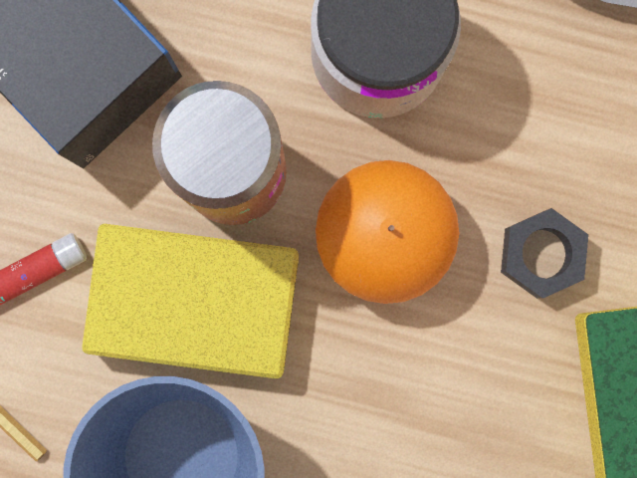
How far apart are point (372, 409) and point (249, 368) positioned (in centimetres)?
7.1

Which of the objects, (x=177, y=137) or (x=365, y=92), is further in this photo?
(x=365, y=92)

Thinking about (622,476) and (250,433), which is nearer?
(250,433)

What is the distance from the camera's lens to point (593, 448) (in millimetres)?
710

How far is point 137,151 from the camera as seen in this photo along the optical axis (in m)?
0.723

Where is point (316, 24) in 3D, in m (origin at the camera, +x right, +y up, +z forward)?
(-0.001, 0.097, 0.648)

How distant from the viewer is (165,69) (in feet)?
2.226

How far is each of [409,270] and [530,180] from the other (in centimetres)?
9.9

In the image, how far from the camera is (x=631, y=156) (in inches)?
28.50

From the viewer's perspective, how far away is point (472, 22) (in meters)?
0.726

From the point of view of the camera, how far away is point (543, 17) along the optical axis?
727mm

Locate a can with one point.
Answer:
(221, 151)

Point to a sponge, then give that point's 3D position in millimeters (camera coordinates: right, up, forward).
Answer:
(190, 301), at (-61, -30, 689)

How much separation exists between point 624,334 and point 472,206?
99 millimetres

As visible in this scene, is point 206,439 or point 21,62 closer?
point 21,62

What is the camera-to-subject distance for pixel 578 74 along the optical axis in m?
0.726

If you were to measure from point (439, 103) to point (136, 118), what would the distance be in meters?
0.152

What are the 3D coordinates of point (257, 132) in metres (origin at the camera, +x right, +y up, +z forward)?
(-0.025, 0.043, 0.589)

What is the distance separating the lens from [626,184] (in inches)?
28.48
